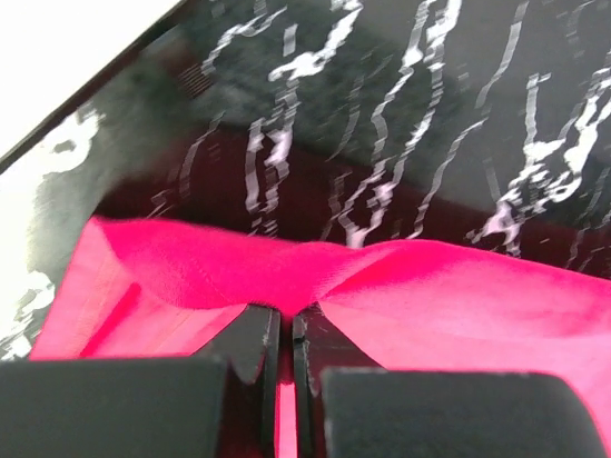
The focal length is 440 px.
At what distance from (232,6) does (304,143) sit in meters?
0.07

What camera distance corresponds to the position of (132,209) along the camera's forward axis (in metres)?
0.20

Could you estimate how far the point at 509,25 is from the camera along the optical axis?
8.94 inches

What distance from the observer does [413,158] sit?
238mm

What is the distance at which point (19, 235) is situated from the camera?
18.4 cm

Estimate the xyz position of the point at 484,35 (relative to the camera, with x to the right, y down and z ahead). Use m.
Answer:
(0.092, -0.100, 0.224)

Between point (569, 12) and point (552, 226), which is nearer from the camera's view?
point (569, 12)

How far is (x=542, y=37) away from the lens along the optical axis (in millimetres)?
237

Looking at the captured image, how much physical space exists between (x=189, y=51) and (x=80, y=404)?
177mm

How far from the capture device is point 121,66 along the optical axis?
168 millimetres

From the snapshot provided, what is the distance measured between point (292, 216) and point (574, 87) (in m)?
0.18

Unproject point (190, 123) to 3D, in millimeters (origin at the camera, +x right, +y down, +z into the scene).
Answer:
(-51, -47, 192)

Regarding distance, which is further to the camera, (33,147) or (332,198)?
(332,198)

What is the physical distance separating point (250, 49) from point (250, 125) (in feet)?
0.11

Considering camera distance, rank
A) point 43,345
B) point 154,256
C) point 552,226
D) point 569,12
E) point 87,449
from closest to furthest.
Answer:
1. point 87,449
2. point 154,256
3. point 43,345
4. point 569,12
5. point 552,226

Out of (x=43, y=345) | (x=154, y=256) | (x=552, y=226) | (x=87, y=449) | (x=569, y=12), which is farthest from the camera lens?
(x=552, y=226)

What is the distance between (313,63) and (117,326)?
154 millimetres

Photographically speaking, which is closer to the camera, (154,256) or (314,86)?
(154,256)

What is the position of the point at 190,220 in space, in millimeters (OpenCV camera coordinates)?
(-55, -4, 208)

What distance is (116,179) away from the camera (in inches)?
7.47

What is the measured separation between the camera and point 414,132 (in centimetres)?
23.2

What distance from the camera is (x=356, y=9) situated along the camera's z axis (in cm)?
19.8

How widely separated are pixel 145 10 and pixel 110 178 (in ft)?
0.24
